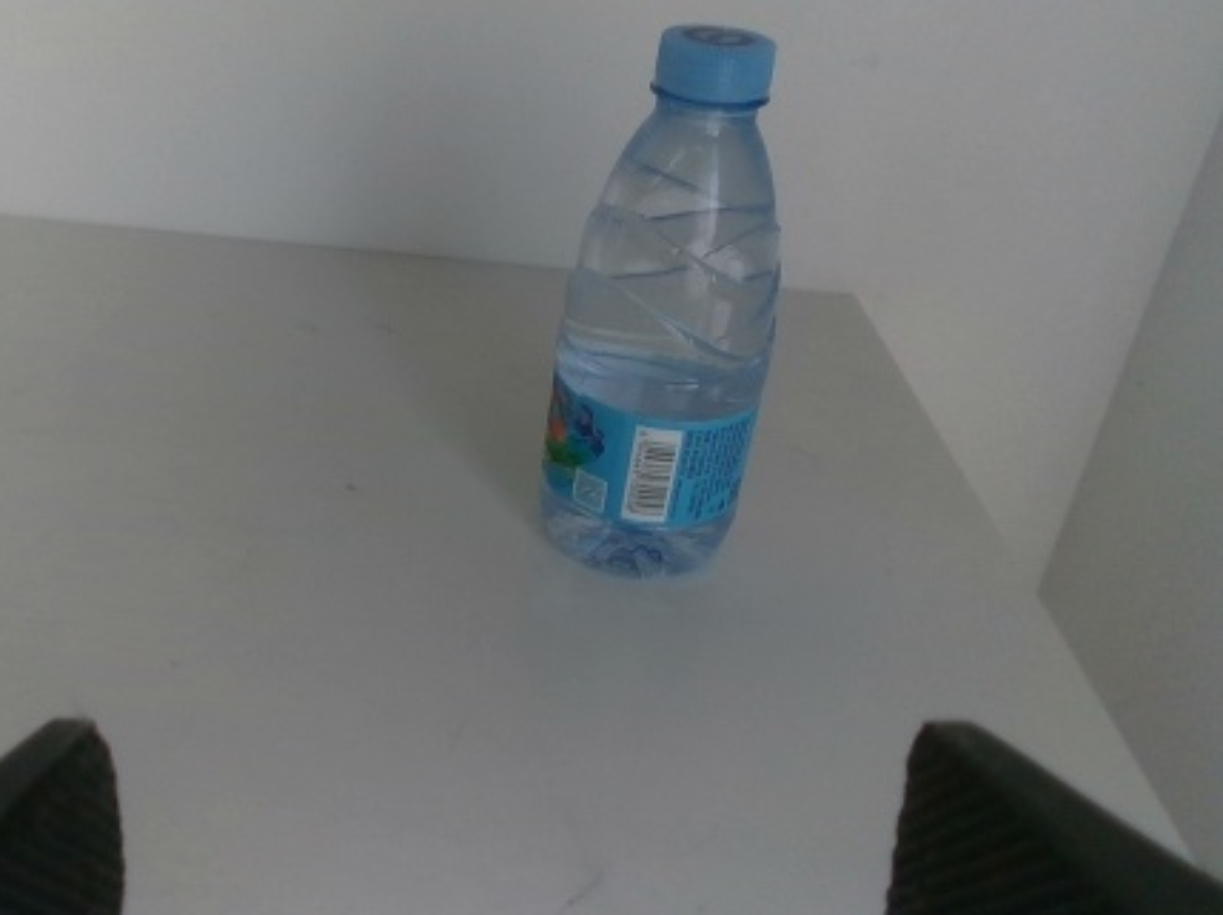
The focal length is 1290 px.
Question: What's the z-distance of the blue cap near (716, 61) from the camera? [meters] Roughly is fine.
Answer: 0.35 meters

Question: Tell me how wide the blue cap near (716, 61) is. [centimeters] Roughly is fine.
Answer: 2 centimeters

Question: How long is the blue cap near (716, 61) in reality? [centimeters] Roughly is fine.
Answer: 3 centimeters

